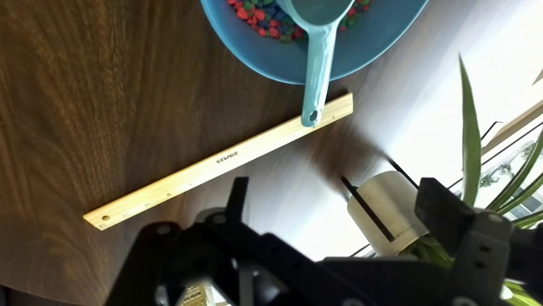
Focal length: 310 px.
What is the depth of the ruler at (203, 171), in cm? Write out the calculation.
Physical size: about 31.3 cm
Edge pixels: (90, 224), (353, 102)
Size in pixels = sqrt((353 - 90)^2 + (224 - 102)^2) = 290 px
Depth = focal length * physical size / size in pixels = 310 * 31.3 / 290 = 33.5 cm
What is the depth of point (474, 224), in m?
0.113
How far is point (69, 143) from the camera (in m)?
0.264
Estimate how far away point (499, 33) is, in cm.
38.2
